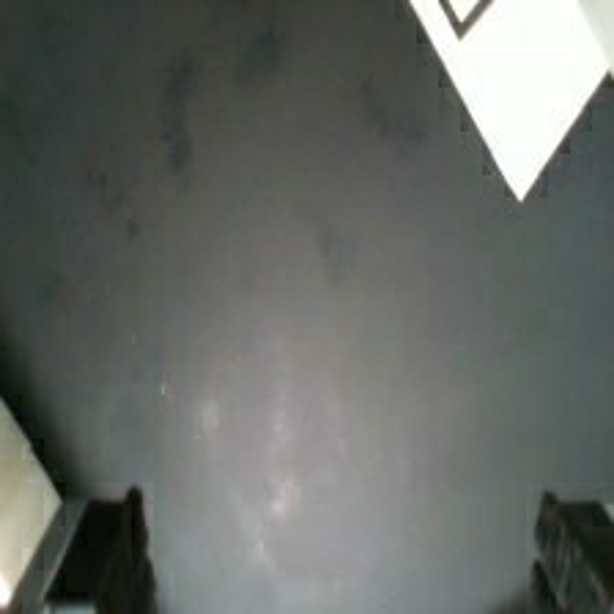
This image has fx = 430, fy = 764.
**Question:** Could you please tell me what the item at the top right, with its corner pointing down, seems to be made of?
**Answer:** It looks like it could be paper or card, though the image is too blurry to be certain.

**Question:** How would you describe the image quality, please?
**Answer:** Dim, soft and slightly blurry

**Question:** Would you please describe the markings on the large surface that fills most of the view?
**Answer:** It has uneven dark smudges towards the top and pale, whitish scuffs lower down.

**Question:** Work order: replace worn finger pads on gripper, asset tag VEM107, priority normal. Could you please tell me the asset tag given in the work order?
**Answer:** VEM107

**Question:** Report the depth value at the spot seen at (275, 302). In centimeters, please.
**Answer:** 15.0

